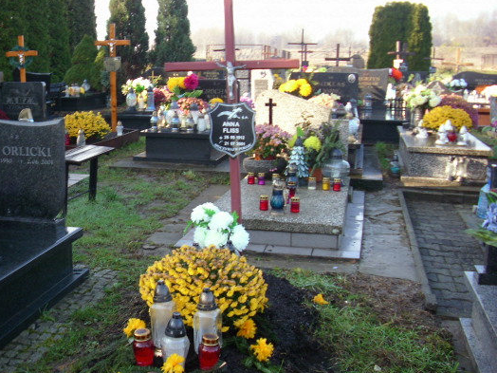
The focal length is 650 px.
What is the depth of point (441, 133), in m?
7.785
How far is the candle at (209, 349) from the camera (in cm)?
229.1
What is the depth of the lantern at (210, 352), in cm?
229.1
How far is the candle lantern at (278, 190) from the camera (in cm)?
509.5
